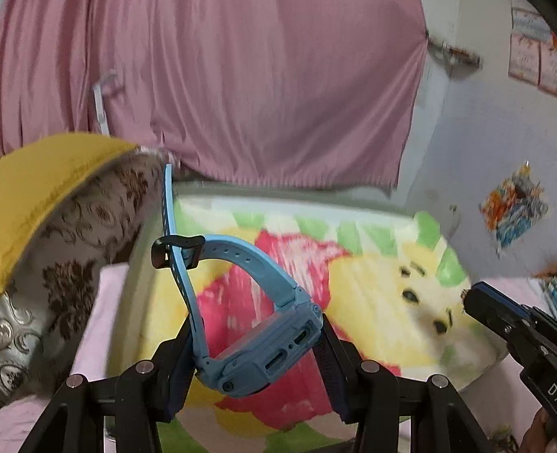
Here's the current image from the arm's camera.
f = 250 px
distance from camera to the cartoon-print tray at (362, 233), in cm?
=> 30.7 centimeters
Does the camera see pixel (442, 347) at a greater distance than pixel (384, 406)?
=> yep
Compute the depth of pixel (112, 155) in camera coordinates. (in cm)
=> 51.2 centimeters
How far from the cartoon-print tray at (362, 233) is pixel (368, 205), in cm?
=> 5.0 centimeters
